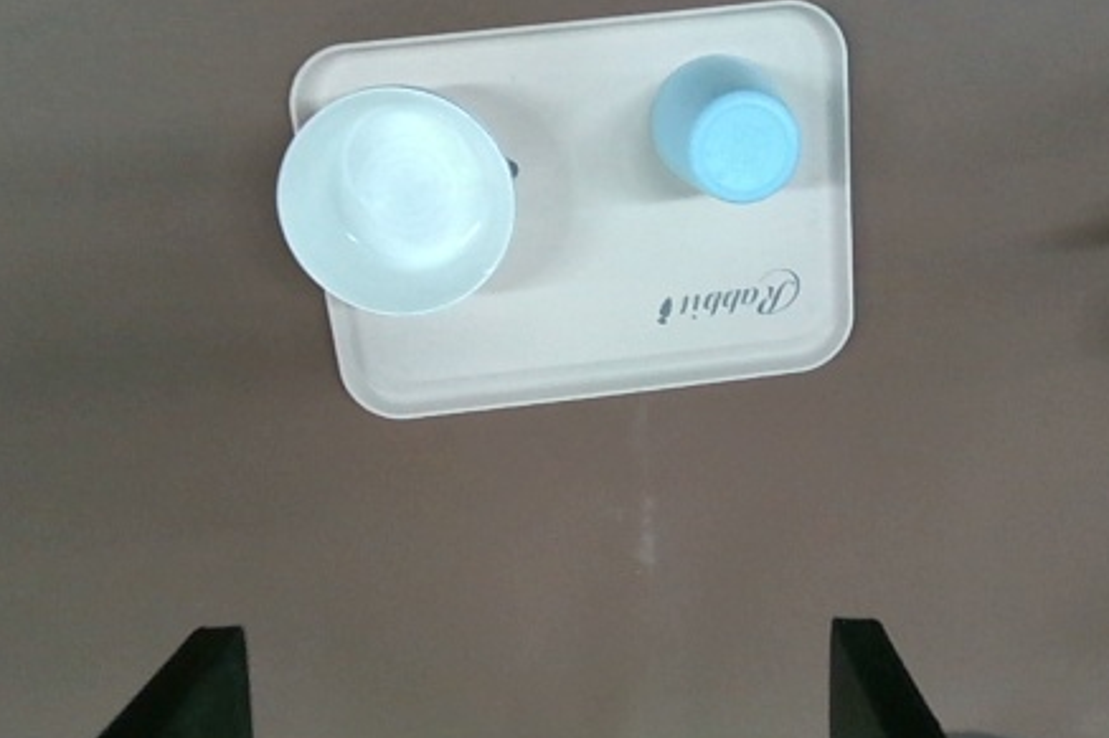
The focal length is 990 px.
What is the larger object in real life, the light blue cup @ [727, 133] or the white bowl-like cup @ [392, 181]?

The white bowl-like cup.

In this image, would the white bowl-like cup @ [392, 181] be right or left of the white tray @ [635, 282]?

Left.

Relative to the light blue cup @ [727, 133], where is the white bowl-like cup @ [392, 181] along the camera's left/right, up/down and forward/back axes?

17.5 cm left, 1.7 cm down, 6.4 cm forward.

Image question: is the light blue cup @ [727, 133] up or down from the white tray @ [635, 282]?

Up.

